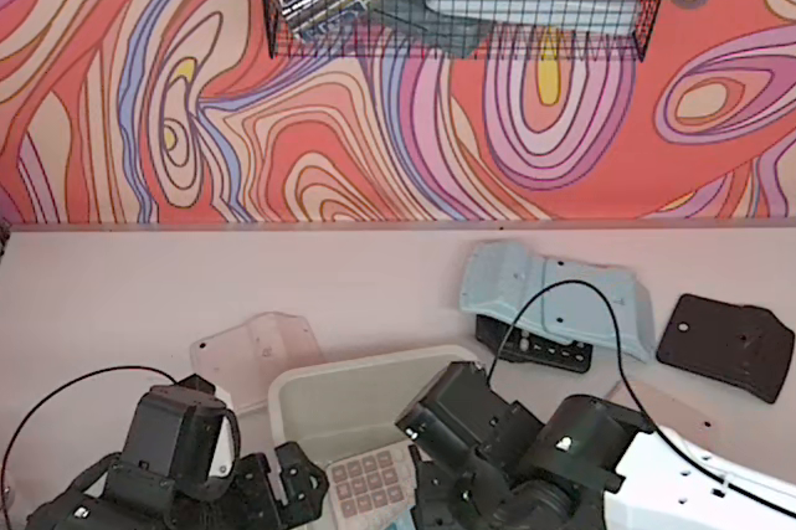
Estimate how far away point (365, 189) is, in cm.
122.0
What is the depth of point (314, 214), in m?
1.250
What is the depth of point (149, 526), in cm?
57.9
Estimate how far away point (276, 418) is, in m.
0.867
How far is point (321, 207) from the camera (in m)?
1.242
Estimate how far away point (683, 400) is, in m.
1.055
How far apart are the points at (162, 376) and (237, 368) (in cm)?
31.8
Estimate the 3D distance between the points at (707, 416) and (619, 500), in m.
0.551
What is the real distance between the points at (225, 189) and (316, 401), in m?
0.430
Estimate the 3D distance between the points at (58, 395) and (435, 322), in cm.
51.8
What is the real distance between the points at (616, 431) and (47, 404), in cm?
42.7
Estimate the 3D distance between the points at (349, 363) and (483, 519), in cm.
29.3
